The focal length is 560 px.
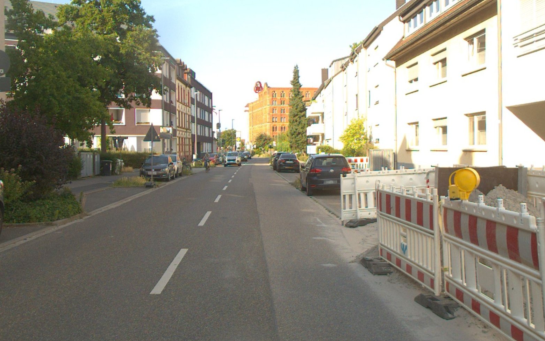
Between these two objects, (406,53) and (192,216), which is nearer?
(192,216)

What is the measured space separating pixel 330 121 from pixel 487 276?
63.1 meters

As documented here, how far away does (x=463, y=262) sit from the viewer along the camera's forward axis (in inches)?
220

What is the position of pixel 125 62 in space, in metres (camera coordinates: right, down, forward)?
(-11.59, -8.12, 44.14)

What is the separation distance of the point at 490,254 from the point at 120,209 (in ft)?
43.6

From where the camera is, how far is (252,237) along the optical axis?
10.4 m

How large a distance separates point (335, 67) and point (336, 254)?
59.4m

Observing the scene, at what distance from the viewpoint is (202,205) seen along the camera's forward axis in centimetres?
1689

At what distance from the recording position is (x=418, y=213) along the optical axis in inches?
257

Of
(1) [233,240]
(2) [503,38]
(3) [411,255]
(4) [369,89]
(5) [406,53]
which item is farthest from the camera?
(4) [369,89]

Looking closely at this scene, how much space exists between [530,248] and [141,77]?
42431mm

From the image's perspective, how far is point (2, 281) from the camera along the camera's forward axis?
7.11 m

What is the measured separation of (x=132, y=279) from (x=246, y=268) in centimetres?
154

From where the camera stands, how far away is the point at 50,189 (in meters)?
14.5

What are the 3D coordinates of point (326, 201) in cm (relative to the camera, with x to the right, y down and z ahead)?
(171, 93, 1806)

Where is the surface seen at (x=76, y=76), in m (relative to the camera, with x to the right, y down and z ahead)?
(-12.81, -5.88, 36.58)

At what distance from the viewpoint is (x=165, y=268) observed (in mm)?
7647

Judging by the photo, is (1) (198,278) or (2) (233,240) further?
(2) (233,240)

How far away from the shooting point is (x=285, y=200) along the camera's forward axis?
18.6 m

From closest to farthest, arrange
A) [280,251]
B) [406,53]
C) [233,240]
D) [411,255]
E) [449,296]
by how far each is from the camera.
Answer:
[449,296], [411,255], [280,251], [233,240], [406,53]

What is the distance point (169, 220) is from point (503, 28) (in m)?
11.9

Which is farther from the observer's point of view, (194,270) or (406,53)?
(406,53)

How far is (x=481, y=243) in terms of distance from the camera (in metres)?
5.06
